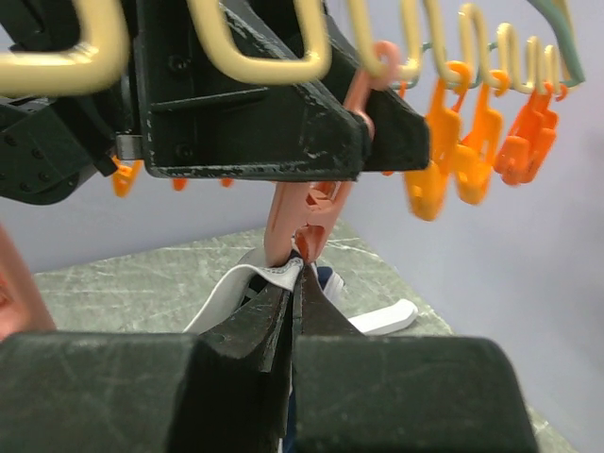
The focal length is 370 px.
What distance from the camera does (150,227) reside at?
703 millimetres

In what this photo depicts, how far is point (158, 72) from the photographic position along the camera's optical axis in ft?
0.38

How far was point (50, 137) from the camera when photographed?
0.20 m

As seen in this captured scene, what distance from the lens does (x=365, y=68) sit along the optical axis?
0.11 m

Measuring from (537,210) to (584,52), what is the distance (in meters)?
0.15

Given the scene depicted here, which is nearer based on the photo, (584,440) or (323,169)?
(323,169)

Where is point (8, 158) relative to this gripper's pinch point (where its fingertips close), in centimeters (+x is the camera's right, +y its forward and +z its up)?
(-16.1, 5.4, 5.5)

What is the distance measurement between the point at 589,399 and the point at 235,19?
45.4 centimetres

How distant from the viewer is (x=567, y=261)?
364 mm

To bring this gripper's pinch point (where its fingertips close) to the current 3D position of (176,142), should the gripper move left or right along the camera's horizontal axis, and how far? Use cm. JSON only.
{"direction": "left", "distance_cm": 3.9}

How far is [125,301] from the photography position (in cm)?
57.8

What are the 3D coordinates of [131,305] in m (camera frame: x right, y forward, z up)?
(-0.275, 0.572, -0.125)

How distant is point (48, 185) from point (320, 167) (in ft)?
0.65

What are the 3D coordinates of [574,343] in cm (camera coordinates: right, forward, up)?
(26.6, 36.7, -12.0)

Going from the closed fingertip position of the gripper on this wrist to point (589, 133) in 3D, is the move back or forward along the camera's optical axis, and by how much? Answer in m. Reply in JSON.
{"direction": "forward", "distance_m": 0.182}

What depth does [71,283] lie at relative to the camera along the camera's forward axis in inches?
24.34

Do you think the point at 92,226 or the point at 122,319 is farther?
the point at 92,226

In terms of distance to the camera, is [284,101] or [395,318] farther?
[395,318]

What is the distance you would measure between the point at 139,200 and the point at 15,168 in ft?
1.61

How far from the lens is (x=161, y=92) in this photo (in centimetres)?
11.9

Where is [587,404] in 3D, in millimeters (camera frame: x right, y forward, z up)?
(275, 362, -177)

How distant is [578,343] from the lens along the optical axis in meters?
0.36

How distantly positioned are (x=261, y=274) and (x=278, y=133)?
46 mm

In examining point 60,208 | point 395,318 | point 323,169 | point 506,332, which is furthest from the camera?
point 60,208

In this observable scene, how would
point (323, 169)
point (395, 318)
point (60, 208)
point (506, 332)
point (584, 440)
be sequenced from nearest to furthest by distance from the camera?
point (323, 169) < point (584, 440) < point (506, 332) < point (395, 318) < point (60, 208)

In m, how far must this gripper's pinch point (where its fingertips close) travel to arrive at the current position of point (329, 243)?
0.57

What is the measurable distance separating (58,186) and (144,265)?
0.48m
